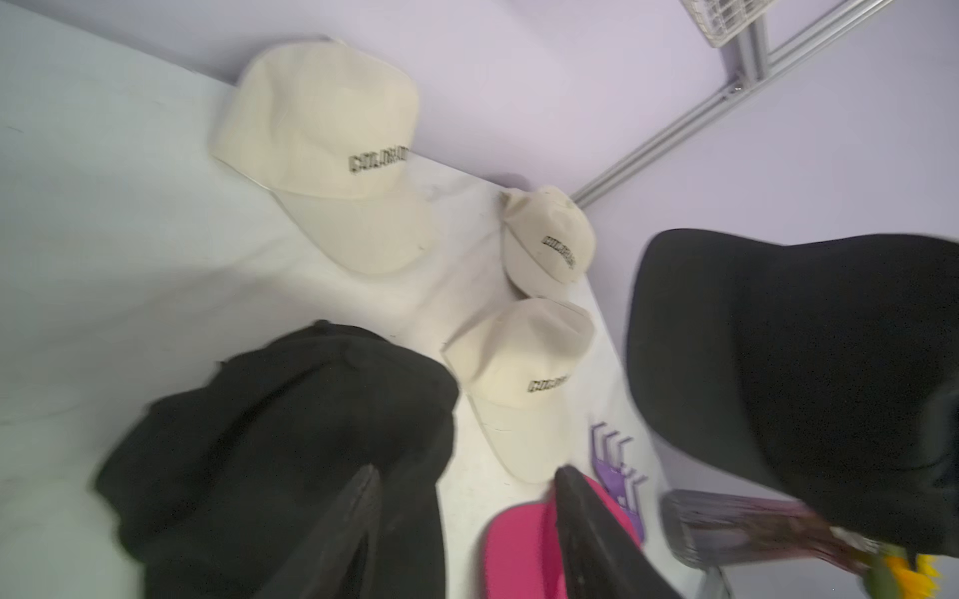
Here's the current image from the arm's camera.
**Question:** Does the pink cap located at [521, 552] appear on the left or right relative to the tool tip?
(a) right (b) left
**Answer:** a

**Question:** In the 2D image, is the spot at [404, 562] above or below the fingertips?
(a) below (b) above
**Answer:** a

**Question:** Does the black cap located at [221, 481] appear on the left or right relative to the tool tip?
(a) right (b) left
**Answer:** b

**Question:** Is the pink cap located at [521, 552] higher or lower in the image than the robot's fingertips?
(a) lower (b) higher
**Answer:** a

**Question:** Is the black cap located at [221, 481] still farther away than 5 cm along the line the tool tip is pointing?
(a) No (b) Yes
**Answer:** a

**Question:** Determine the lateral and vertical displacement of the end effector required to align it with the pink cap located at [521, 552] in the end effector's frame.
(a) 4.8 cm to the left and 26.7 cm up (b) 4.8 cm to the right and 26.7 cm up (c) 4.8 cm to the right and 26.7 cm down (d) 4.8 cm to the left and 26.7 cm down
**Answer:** c

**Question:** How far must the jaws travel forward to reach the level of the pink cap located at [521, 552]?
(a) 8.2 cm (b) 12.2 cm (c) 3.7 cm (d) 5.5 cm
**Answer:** b

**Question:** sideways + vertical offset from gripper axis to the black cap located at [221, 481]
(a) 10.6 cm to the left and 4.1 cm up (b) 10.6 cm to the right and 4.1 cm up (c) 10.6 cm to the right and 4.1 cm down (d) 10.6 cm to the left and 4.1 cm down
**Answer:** d

